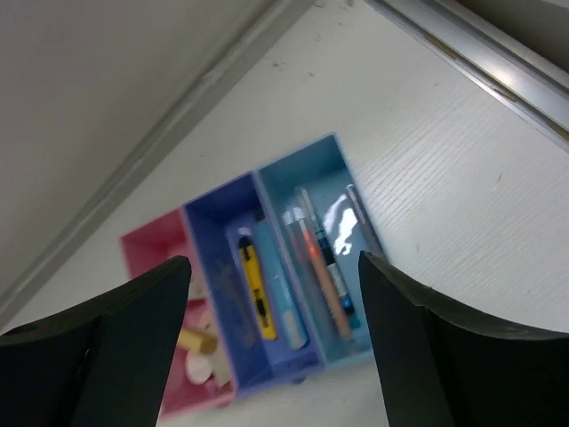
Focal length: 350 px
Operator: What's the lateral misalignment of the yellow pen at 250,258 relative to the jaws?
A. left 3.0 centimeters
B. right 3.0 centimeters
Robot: A. left 3.0 centimeters
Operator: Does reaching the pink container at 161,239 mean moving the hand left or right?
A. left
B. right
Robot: A. left
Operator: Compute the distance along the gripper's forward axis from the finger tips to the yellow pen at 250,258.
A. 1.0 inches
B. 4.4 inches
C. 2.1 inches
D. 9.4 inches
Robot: B. 4.4 inches
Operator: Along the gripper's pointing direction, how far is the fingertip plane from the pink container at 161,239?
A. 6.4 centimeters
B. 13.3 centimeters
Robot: B. 13.3 centimeters
